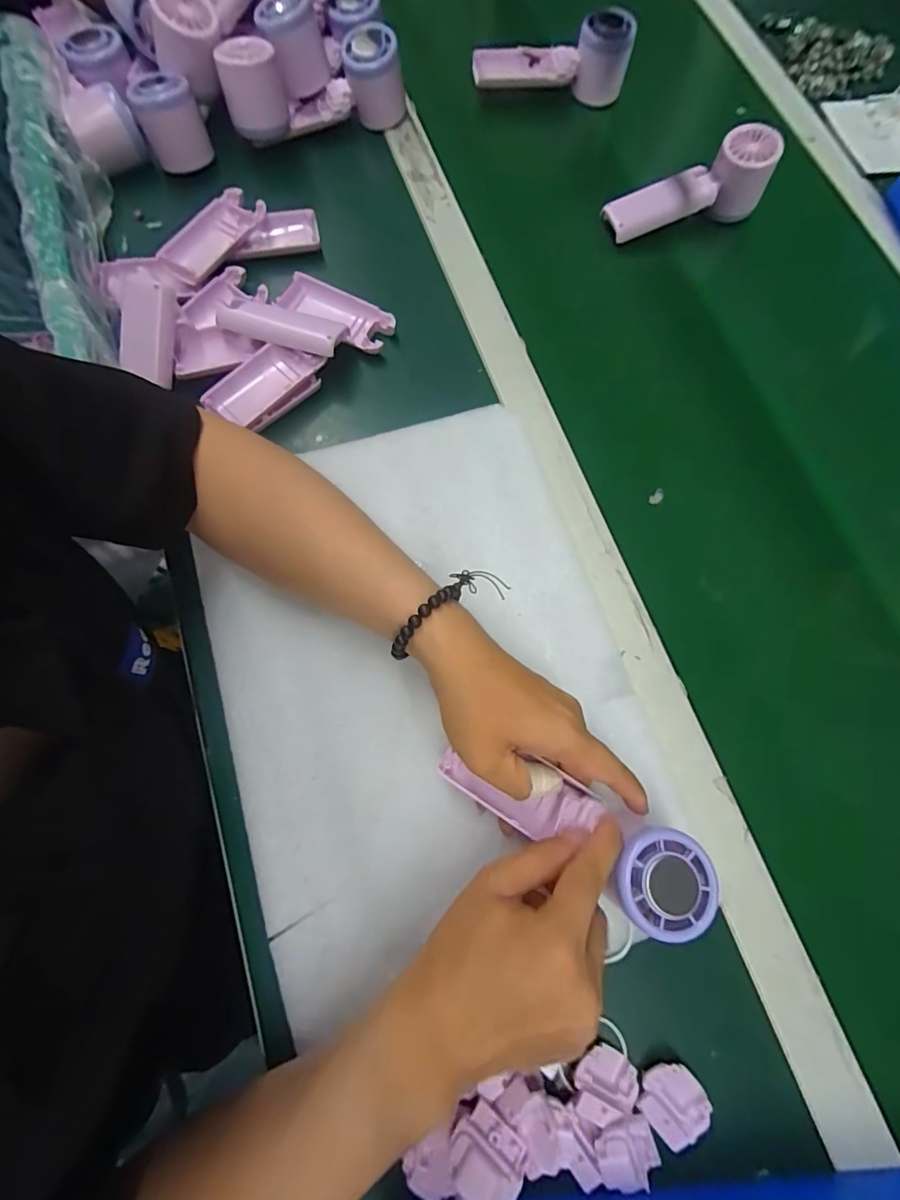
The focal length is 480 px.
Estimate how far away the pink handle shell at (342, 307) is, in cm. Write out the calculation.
Endpoints: (289, 284), (392, 335)
Real span ≈ 10.4 cm
Span in pixels = √((392 − 289)² + (335 − 284)²) = 115 px
Depth = focal length × real span ÷ span in pixels = 480 × 10.4 ÷ 115 = 43.4 cm
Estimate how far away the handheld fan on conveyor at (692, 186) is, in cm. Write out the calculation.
Endpoints: (613, 240), (783, 139)
Real span ≈ 20.0 cm
Span in pixels = √((783 − 613)² + (240 − 139)²) = 198 px
Depth = focal length × real span ÷ span in pixels = 480 × 20.0 ÷ 198 = 48.5 cm
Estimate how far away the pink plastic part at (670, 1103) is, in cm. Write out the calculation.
Endpoints: (649, 1068), (698, 1140)
Real span ≈ 5.1 cm
Span in pixels = √((698 − 649)² + (1140 − 1068)²) = 87 px
Depth = focal length × real span ÷ span in pixels = 480 × 5.1 ÷ 87 = 28.1 cm
